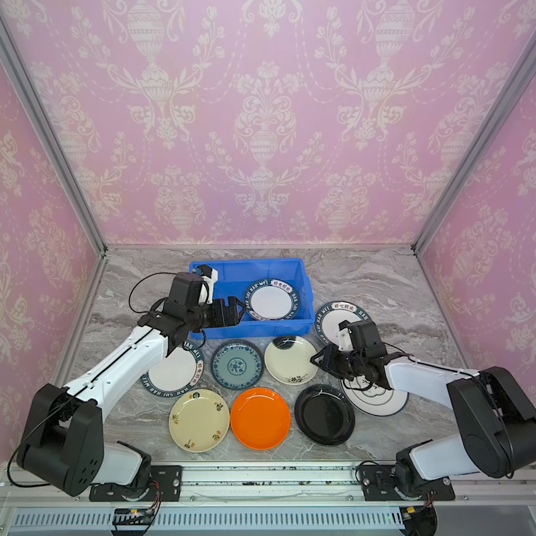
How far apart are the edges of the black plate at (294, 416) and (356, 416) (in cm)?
15.5
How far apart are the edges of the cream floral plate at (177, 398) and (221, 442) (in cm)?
15.6
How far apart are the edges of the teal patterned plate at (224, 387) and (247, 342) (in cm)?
14.3
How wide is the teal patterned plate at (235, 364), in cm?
14.6
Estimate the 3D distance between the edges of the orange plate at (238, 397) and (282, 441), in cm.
14.9
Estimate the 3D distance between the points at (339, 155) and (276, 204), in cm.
25.1
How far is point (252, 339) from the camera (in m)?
0.996
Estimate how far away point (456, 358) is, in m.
0.954
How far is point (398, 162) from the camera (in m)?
1.004
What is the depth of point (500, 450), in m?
0.431
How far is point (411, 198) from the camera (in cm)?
111.2
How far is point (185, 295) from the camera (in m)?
0.651
